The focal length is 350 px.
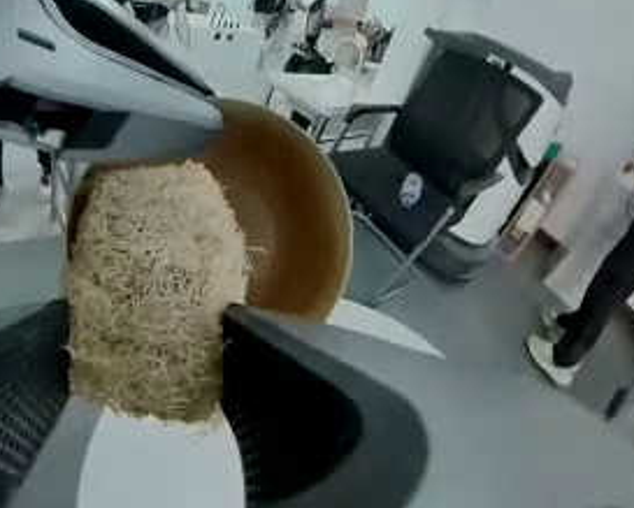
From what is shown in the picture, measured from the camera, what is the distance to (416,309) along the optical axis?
175.6 centimetres

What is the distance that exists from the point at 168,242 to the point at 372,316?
1.605 feet

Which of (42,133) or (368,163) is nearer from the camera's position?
(42,133)

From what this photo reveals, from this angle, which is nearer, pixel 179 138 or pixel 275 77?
pixel 179 138

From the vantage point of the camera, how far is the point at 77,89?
0.07m

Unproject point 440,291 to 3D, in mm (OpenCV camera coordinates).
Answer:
(607, 194, 1921)

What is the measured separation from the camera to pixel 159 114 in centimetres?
9.4

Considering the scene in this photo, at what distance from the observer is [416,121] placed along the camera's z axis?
1.55 meters

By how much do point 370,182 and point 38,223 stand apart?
1480 mm

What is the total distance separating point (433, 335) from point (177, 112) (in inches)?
68.12

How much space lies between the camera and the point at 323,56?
8.393 feet

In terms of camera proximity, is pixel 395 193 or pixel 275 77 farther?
pixel 275 77

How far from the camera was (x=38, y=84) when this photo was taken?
56 millimetres

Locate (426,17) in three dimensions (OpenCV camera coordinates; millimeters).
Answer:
(754, -1281, 1878)

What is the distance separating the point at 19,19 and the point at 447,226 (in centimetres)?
157.4

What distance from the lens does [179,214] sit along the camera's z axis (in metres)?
0.10

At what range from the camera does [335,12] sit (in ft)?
7.88
